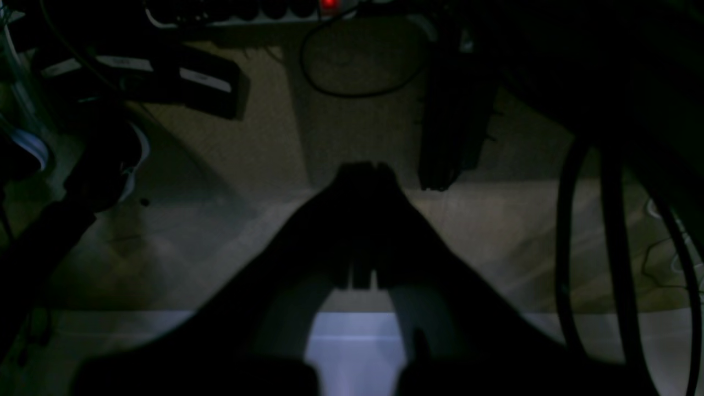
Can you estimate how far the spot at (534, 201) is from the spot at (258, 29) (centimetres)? 72.7cm
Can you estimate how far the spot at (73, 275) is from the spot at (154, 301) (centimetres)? 28.5cm
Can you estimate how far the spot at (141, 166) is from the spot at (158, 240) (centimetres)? 29.5cm
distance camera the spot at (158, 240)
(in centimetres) 92.2cm
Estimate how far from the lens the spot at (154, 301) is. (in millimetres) 1172mm
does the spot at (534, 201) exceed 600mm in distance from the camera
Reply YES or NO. YES
